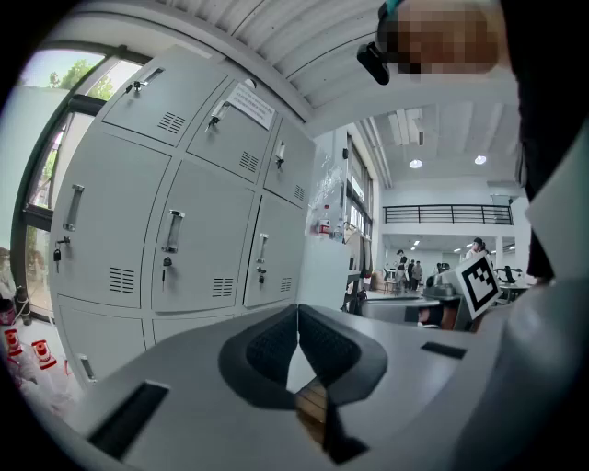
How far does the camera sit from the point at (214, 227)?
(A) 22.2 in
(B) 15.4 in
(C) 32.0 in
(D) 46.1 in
(B)
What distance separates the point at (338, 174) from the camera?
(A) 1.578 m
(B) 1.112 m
(B)
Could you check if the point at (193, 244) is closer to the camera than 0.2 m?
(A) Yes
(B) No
(B)
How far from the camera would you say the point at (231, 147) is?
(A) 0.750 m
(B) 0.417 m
(B)
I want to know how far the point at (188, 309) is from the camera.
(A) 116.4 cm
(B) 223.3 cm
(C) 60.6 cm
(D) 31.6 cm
(D)
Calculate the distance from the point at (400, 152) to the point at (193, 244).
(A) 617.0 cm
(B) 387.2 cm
(A)
